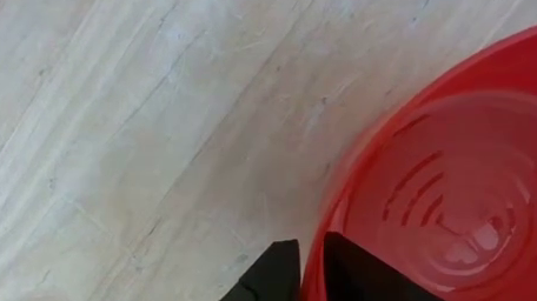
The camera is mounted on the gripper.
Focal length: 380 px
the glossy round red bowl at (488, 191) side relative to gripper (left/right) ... Right.
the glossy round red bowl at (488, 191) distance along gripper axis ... 0.9 cm.
